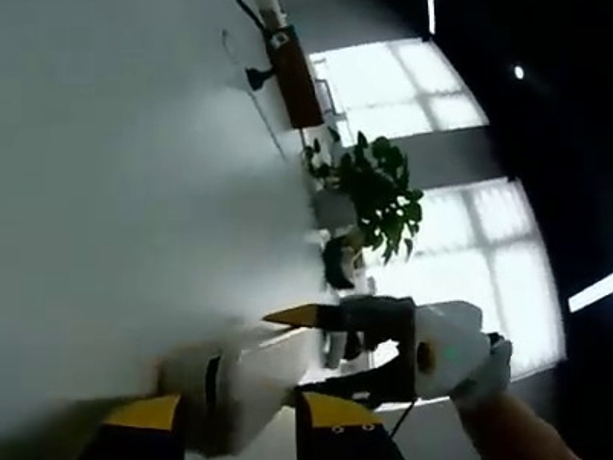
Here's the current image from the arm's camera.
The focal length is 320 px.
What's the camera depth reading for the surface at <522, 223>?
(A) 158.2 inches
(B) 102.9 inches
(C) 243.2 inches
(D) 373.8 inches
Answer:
B
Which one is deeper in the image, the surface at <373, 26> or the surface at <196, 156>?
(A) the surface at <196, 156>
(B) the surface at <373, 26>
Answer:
B
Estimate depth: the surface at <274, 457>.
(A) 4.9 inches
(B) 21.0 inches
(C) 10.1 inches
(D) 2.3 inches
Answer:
C
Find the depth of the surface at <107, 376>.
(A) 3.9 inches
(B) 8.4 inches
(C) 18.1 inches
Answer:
A
